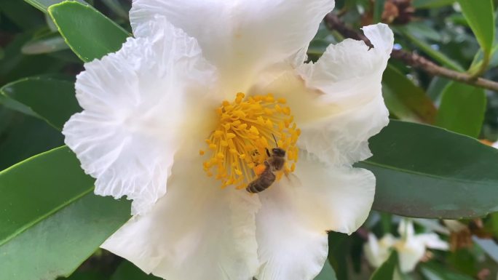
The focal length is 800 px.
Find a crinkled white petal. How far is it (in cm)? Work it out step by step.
Location: (140, 112)
Edges: (102, 195), (178, 29)
Apparent span = sqrt((178 - 102)**2 + (195 - 29)**2) = 183 px
Actual span ~ 4.2 cm
Distance from the camera = focal length * actual span / apparent span = 800 * 4.2 / 183 = 18.4 cm
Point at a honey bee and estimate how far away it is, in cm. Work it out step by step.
Location: (269, 171)
Edges: (253, 193), (283, 149)
Apparent span = sqrt((283 - 253)**2 + (193 - 149)**2) = 53 px
Actual span ~ 1.4 cm
Distance from the camera = focal length * actual span / apparent span = 800 * 1.4 / 53 = 21.1 cm
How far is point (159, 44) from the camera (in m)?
0.19
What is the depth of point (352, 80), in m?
0.21
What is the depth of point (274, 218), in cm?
22.0
